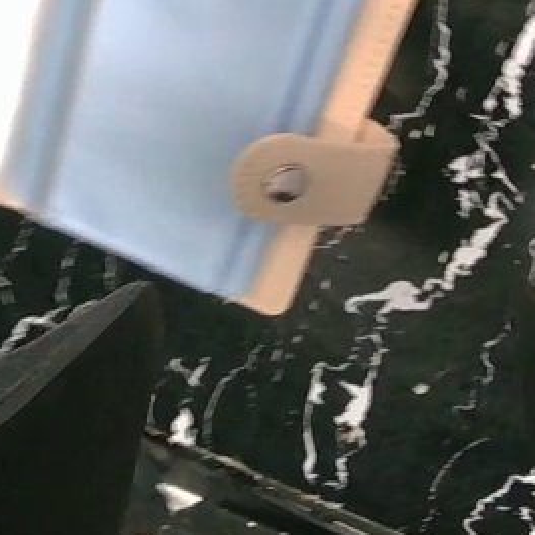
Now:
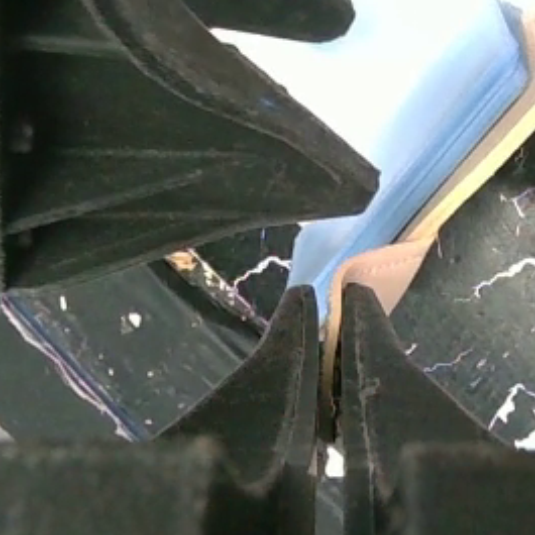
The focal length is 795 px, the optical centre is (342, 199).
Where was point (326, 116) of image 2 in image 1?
[18, 157]
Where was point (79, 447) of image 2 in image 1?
on the gripper
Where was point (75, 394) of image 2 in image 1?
out of view
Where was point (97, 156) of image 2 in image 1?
out of view
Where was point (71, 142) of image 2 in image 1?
out of view
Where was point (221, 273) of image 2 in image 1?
out of view
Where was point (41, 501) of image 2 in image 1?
on the gripper
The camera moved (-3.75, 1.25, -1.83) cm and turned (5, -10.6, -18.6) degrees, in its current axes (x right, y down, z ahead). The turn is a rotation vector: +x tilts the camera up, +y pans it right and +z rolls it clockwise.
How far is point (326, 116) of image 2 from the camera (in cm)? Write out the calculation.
Match in image 1: (18, 157)
Lens distortion: small
Without the rotation = (18, 157) rotated by (-5, 10.6, 18.6) degrees = (195, 153)
Parallax in x = 195 − 326 = -131 px
Pixels from centre = 195 − 342 = -147 px
Depth = (focal length × move right − pixels from centre × move ahead) / parallax = (795 × (-3.75) − (-147) × (-1.83)) / (-131) = (-2981.25 − 269.01) / (-131) = -3250.26 / (-131) = 24.8 cm
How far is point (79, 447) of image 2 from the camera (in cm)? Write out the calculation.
Match in image 1: it moves with the camera, so can't triangulate
Depth by eye ≈ 3.4 cm
